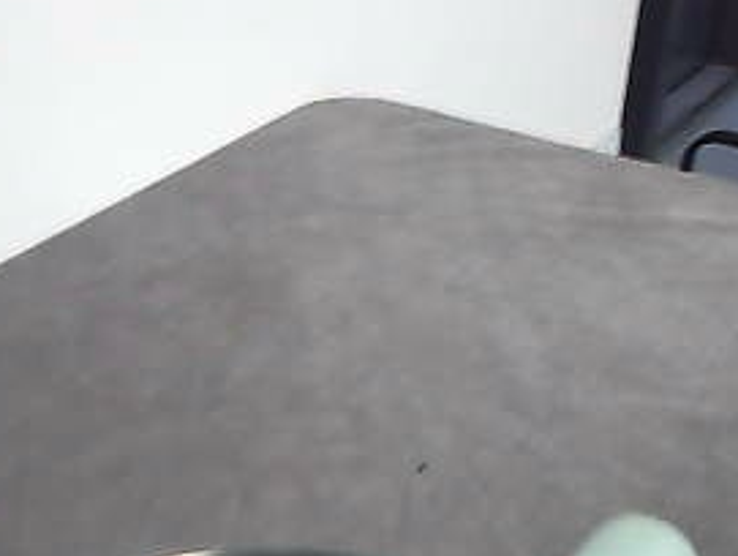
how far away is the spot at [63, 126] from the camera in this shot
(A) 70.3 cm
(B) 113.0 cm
A
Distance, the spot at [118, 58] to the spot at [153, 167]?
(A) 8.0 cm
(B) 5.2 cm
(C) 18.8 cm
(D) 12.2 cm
A
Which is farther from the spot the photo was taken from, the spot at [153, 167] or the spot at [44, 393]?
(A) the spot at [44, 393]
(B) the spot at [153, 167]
B
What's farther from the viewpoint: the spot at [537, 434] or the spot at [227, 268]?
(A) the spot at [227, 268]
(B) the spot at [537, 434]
A
